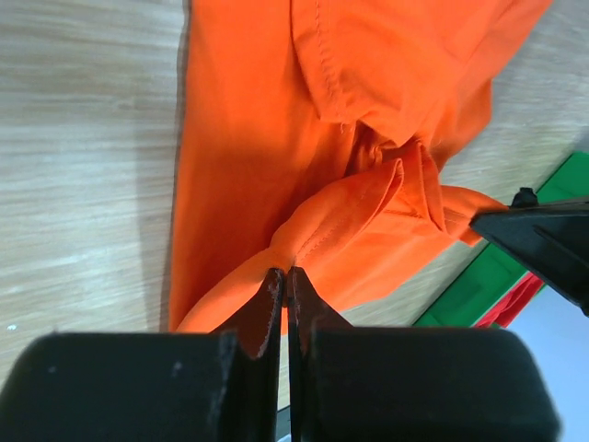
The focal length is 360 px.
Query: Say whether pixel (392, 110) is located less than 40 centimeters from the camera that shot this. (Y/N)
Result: Y
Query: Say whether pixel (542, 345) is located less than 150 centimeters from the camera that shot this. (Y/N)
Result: Y
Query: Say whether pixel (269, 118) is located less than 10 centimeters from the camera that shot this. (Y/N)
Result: N
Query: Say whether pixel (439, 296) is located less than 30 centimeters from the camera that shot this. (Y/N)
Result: N
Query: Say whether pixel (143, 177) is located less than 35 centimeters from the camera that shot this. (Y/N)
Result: Y
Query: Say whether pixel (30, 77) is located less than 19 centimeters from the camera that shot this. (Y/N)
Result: Y
